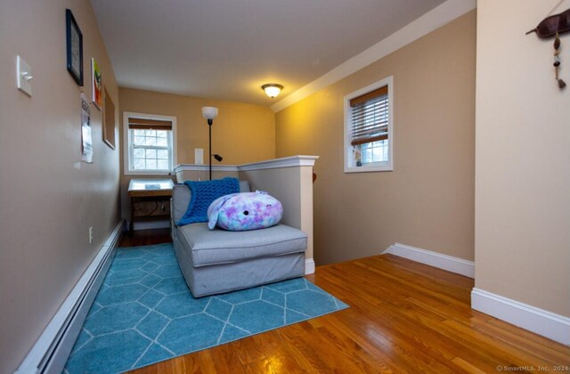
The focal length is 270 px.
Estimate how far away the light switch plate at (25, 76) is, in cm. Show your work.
Edges: (17, 55), (30, 96)
True size ≈ 15.9 cm
Apparent size = sqrt((30 - 17)^2 + (96 - 55)^2) = 43 px
Depth = focal length * true size / apparent size = 270 * 15.9 / 43 = 99.8 cm
